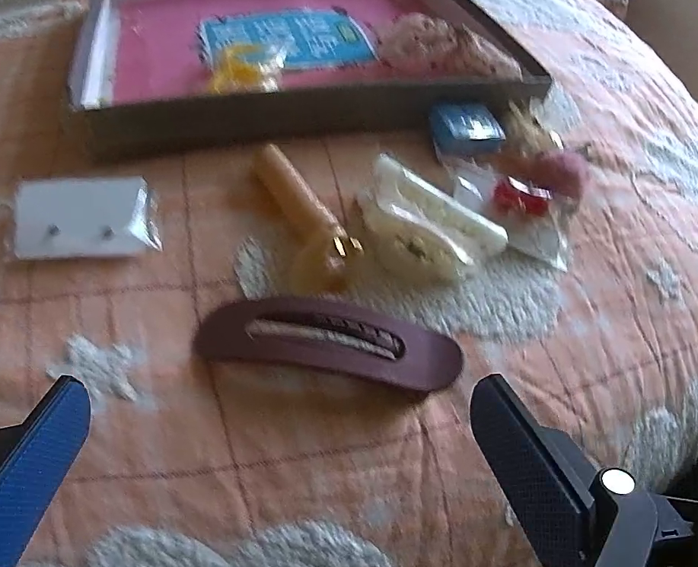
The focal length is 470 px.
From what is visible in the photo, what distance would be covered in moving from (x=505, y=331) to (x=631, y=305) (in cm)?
9.7

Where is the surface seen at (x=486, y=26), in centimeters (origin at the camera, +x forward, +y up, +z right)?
(32.9, 20.4, 11.9)

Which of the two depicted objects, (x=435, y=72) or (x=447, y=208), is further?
(x=435, y=72)

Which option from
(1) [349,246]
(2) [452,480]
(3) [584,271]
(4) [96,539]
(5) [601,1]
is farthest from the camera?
(5) [601,1]

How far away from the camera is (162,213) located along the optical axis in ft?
0.689

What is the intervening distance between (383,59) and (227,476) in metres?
0.278

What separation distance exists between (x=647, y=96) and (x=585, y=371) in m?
0.358

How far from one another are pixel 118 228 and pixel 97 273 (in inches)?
0.90

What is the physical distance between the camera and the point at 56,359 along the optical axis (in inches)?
6.43

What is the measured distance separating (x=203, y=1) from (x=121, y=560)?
400 mm

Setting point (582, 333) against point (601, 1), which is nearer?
point (582, 333)

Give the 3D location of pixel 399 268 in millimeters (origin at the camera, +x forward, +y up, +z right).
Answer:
(222, 7, 24)

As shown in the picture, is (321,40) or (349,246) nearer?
(349,246)

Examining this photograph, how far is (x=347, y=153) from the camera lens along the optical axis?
253 millimetres

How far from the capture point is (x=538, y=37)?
40.8 cm

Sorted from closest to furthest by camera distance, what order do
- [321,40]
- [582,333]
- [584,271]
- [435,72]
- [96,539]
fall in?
[96,539], [582,333], [584,271], [435,72], [321,40]

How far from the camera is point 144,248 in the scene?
0.196 metres

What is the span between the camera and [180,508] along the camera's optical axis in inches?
5.94

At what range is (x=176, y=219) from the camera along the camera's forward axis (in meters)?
0.210

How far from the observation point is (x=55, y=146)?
221 millimetres

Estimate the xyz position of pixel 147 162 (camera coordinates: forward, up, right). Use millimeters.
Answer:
(224, 64, -105)

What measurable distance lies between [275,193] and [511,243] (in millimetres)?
129

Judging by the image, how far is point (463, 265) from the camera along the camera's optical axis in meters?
0.216
